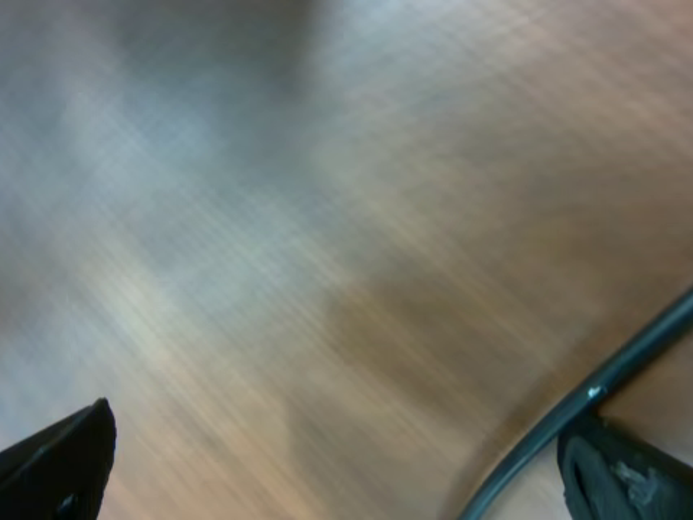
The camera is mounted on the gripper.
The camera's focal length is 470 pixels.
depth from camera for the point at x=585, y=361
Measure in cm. ~9.1 centimeters
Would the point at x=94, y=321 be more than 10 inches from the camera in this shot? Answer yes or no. no
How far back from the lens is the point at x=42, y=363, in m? ~0.183 meters
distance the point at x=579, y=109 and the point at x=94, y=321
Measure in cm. ~15.7 centimeters
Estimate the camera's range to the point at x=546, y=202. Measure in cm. ~8.6 centimeters
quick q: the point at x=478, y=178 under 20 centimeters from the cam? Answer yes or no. yes
